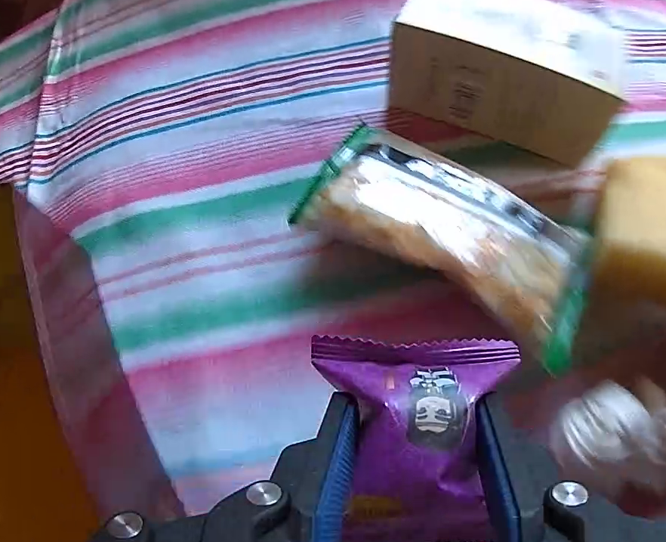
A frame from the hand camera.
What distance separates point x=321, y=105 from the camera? The camera is 20.9 cm from point x=321, y=105.
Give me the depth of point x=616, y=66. About 15.2 cm from the camera.
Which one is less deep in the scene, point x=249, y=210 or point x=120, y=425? Point x=120, y=425, it seems.
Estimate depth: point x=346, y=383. Point x=346, y=383 sits about 11.1 cm away.
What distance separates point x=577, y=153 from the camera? 18.2 cm, roughly.
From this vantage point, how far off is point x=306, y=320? I'd estimate 16.7 cm.
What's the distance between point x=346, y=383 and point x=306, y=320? Approximately 5.9 cm.
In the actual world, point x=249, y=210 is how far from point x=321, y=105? 6.3 cm or so.
